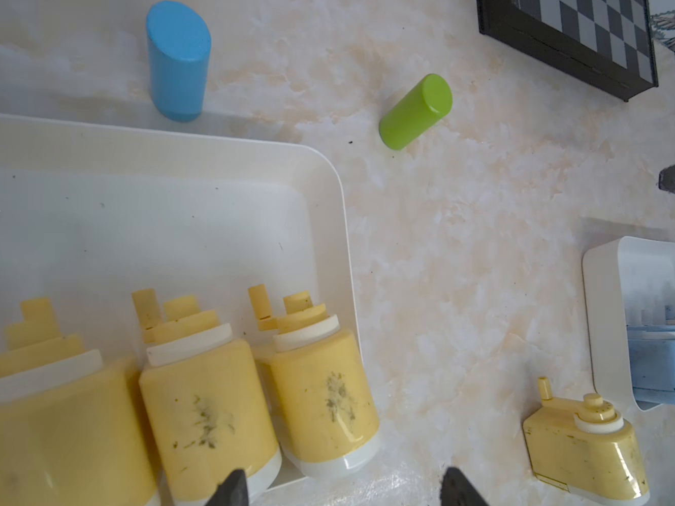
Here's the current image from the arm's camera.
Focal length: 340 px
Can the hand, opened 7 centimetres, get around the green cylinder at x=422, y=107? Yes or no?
yes
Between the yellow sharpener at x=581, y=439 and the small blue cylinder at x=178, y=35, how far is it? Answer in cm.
Estimated: 39.1 centimetres.
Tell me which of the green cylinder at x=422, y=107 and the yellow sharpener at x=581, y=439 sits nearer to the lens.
The green cylinder is closest.
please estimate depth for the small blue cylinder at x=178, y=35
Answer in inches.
6.7 inches.
